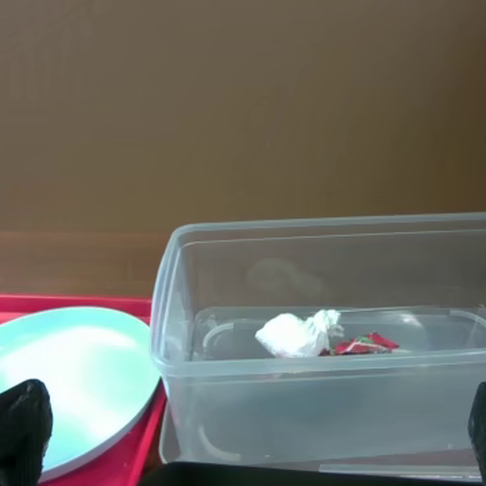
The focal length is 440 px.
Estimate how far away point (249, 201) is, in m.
0.61
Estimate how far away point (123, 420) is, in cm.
31.3
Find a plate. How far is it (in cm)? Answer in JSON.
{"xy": [77, 348], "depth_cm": 38.6}
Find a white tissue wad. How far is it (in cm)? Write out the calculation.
Location: (293, 338)
Edges: (257, 339), (342, 330)
Apparent span = √((342 - 257)² + (339 - 330)²) = 85 px
Actual span ≈ 7.4 cm
Depth = focal length × actual span / apparent span = 440 × 7.4 / 85 = 38.3 cm
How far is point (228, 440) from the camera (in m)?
0.27
